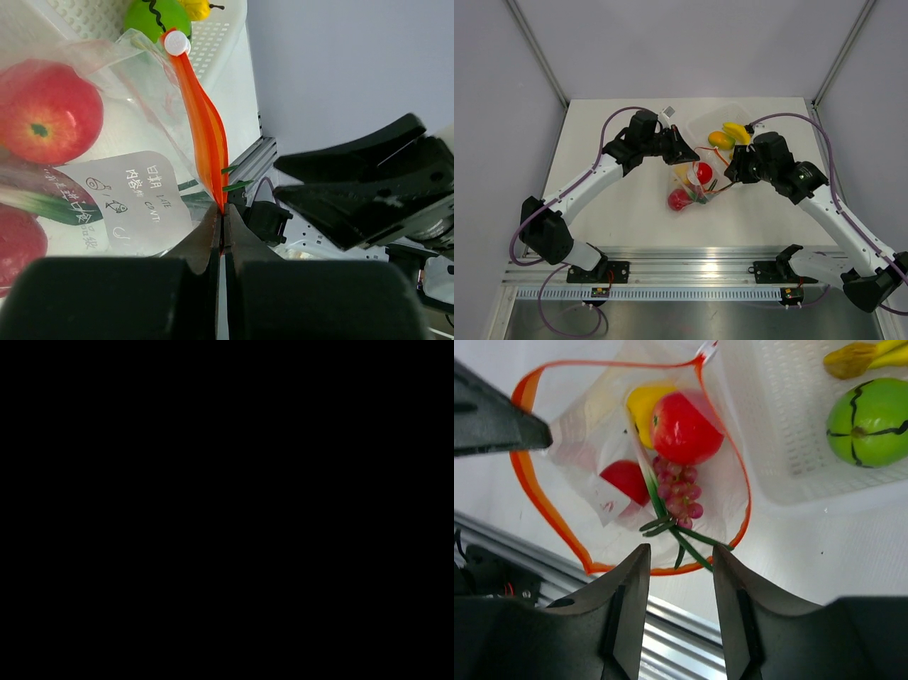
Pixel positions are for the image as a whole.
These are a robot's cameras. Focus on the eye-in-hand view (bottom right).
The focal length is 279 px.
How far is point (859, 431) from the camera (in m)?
0.247
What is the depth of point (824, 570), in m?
0.336
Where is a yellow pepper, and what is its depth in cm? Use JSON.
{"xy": [642, 404], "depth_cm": 32.4}
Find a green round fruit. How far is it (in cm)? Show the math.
Pixel: (869, 421)
Opposite edges: (867, 381), (867, 467)
Apparent span = 467 - 381 = 86 px
Actual span ≈ 7.8 cm
Depth = focal length · actual span / apparent span = 279 · 7.8 / 86 = 25.3 cm
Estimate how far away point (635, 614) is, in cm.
9.8
